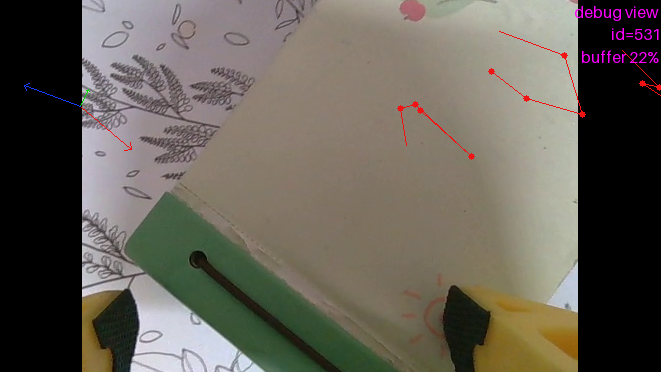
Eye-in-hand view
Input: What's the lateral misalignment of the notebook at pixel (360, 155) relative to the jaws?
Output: 2.0 cm right.
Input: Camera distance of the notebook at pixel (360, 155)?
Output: 10.7 cm.
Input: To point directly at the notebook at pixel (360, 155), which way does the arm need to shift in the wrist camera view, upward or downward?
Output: Up.
